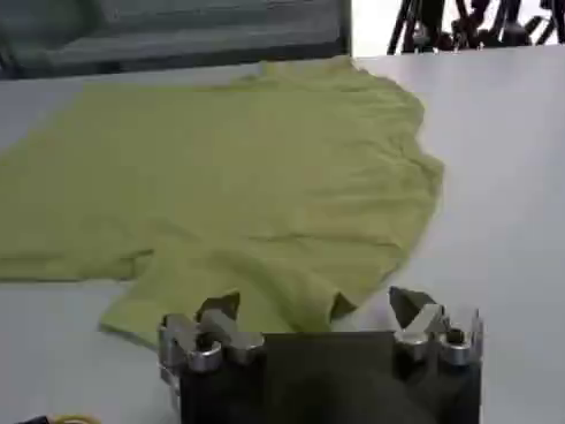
What distance separates point 294,182 from the camera, in millimetres? Answer in JSON.
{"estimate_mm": 365}
Depth-wise, how much farther is point 542,96 than point 483,203, in millimetres? Answer in JSON.
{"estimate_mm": 137}
how far away is point 413,66 from the camera in this shot
Report lengths in millimetres. Answer in JSON.
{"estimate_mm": 571}
How far back from the lens is point 65,54, in millimetres? Answer in JSON.
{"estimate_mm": 1209}
